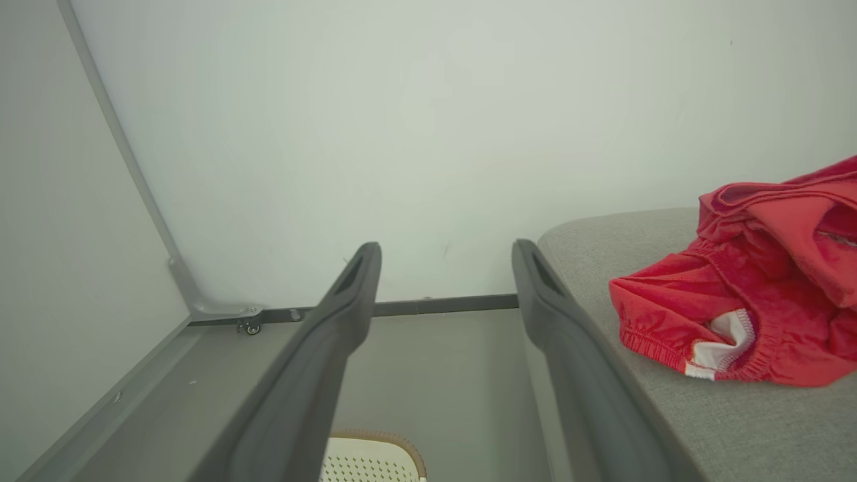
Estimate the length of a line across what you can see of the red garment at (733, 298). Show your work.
True size ≈ 15.1 cm
Edge pixels: (733, 184), (733, 378)
Size in pixels = 378 − 184 = 194 px
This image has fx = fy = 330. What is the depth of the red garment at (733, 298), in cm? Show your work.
Depth = focal length × true size / size in pixels = 330 × 15.1 / 194 = 25.7 cm
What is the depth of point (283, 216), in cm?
85.9
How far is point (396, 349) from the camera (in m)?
0.842
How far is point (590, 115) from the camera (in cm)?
68.7
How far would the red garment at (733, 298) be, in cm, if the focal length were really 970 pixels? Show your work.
Depth = focal length × true size / size in pixels = 970 × 15.1 / 194 = 75.5 cm
